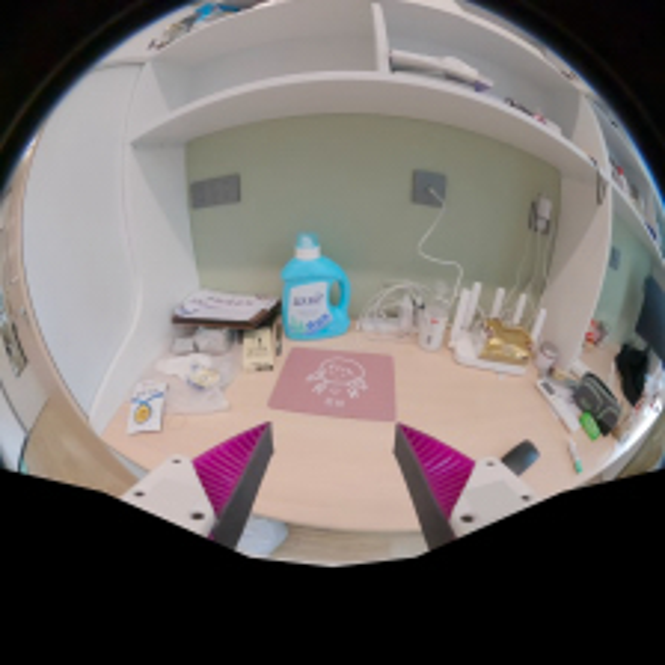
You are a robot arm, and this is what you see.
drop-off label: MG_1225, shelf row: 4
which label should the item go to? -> MG_1225
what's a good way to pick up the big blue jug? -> grab it by the side handle, keep it upright
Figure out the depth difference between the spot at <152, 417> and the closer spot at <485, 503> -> 364 mm
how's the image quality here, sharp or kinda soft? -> a bit soft and low-res
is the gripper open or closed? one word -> open
